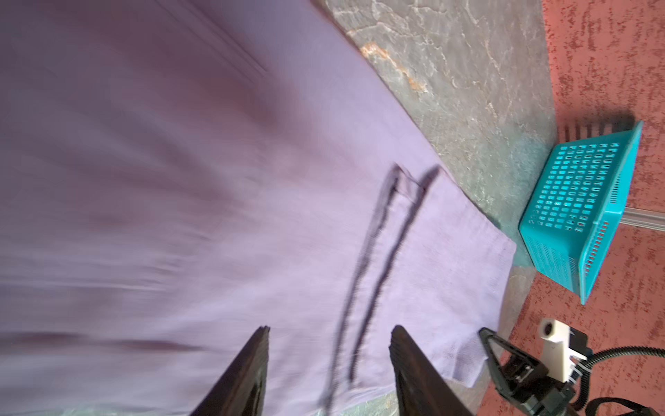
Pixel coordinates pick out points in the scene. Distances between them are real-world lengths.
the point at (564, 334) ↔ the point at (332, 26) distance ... 49.2 cm.
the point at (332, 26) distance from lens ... 15.5 cm.
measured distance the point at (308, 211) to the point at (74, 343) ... 13.6 cm.
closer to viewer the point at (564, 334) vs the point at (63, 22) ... The point at (63, 22).
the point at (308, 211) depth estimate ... 17.1 cm.
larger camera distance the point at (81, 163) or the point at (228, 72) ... The point at (228, 72).
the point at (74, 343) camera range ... 11.3 cm.
